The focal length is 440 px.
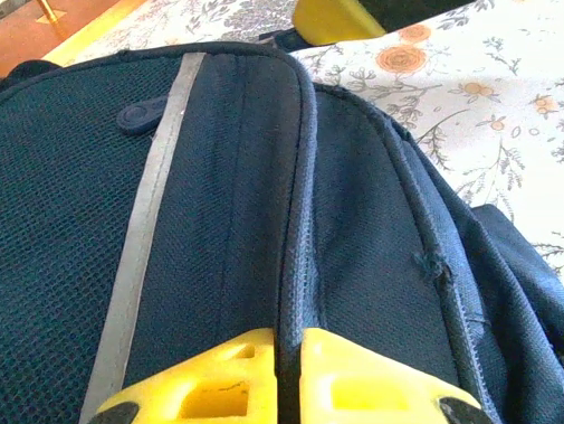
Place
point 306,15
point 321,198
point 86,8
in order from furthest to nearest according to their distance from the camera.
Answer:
1. point 86,8
2. point 306,15
3. point 321,198

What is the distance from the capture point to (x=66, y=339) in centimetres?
11.4

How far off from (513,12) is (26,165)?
0.398 m

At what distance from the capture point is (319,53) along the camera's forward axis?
0.374m

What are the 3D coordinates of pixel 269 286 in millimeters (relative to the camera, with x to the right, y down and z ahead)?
(-3, 18, 105)

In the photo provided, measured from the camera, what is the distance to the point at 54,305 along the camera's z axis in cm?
11.9

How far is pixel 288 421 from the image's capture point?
7.5 cm

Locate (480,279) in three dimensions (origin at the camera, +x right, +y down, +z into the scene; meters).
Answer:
(0.062, 0.021, 0.135)

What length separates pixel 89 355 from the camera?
11.1 cm

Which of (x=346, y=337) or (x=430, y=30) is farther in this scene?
(x=430, y=30)

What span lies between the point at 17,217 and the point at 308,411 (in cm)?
11.8

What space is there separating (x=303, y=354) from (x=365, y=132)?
0.296 feet

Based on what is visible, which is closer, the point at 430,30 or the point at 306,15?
the point at 306,15

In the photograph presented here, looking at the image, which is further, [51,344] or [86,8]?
[86,8]

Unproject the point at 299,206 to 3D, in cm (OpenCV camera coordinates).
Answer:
(0.4, -0.1, 10.6)

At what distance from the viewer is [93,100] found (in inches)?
6.52

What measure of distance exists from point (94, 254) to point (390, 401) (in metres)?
0.092

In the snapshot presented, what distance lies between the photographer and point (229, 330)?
0.352 feet

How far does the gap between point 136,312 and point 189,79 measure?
0.091 meters

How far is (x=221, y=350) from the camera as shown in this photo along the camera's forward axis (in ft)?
0.268

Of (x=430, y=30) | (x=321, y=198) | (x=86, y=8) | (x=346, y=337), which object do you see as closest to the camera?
(x=346, y=337)

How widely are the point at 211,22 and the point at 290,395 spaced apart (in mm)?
426

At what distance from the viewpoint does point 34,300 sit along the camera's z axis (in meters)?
0.120
